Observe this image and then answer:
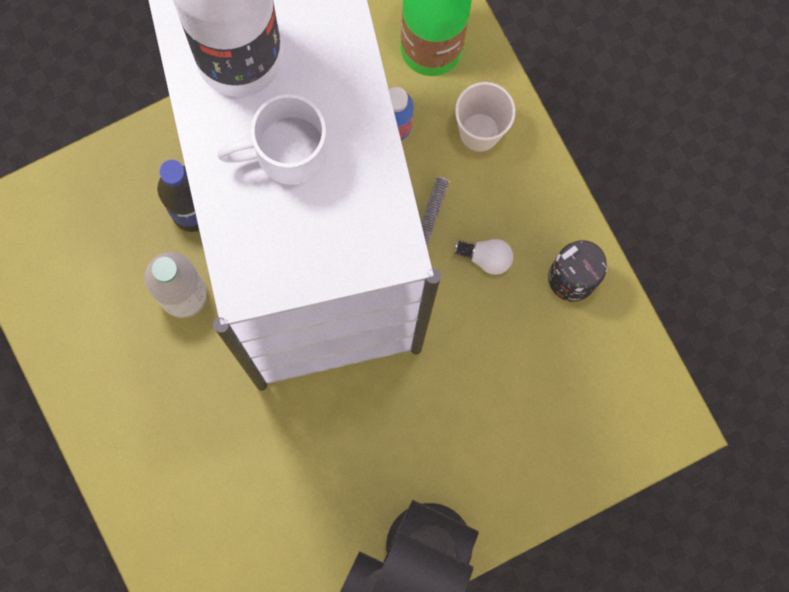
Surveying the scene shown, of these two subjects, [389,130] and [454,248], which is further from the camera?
[454,248]

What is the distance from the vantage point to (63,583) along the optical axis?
9.077ft

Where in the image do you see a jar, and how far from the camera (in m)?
[577,270], 2.058 m

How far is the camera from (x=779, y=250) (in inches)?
113.28

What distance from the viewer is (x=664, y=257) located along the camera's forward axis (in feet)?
9.422

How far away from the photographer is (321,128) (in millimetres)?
1543

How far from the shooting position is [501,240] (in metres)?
2.145

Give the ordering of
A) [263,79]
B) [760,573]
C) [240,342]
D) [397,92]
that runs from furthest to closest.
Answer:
[760,573] → [397,92] → [240,342] → [263,79]

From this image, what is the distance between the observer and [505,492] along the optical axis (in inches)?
83.77

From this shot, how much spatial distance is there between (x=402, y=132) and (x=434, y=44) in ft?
0.463

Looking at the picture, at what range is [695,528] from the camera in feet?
9.179

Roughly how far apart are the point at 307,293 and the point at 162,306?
1.842 feet

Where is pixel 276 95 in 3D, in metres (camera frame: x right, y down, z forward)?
(-0.118, -0.201, 1.596)

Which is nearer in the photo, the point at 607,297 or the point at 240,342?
the point at 240,342

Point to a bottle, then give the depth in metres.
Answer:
[177, 195], 2.007 metres

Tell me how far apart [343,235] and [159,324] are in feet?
2.122

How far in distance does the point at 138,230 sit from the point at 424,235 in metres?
0.392

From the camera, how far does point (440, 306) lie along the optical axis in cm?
216.6

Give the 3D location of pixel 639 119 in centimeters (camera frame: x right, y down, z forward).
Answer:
(44.7, -32.2, 291.1)
